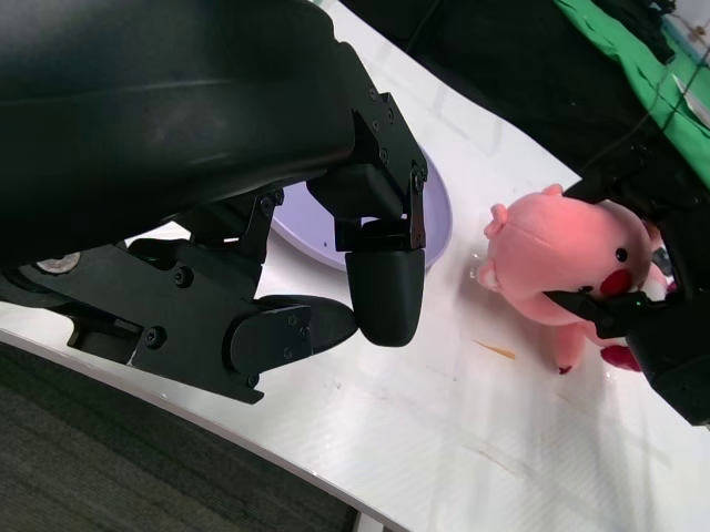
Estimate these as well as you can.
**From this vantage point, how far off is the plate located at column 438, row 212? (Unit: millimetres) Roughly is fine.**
393

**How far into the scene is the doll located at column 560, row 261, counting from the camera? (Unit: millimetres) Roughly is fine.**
298

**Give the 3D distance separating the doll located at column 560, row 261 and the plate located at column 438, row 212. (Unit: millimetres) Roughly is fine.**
124

